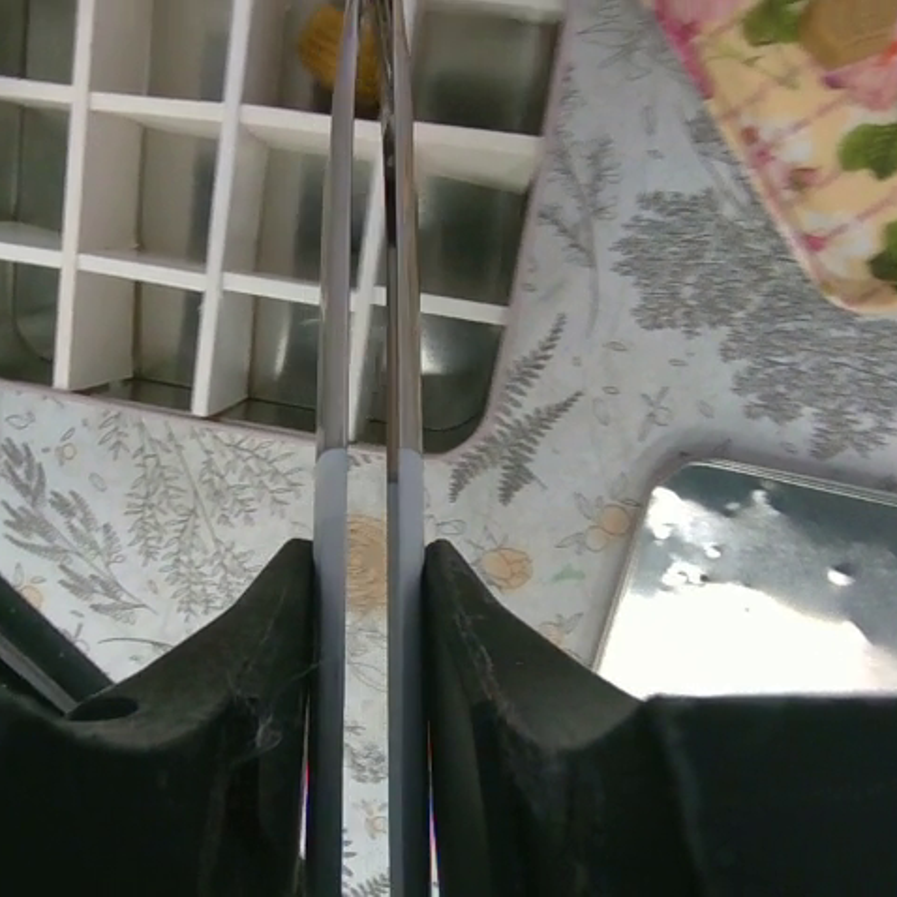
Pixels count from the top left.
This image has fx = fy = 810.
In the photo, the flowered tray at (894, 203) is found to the right of the gripper.
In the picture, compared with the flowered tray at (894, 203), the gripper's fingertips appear lower.
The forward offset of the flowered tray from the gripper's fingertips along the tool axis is 0.149 meters.
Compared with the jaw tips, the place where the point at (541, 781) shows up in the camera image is lower.
